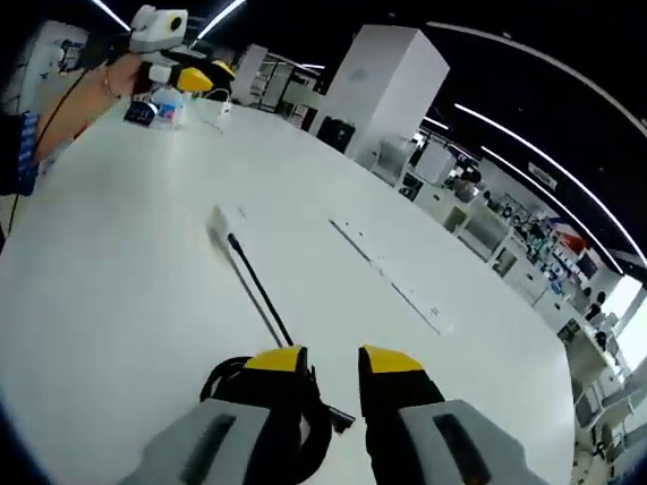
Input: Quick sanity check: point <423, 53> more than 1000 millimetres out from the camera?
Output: Yes
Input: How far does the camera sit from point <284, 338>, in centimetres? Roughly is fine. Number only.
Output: 21
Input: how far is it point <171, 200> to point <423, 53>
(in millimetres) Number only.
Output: 3542
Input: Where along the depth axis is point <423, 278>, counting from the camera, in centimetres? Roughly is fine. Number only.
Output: 43
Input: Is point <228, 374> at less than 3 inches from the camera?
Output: No
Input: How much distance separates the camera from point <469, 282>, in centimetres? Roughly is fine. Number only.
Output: 52
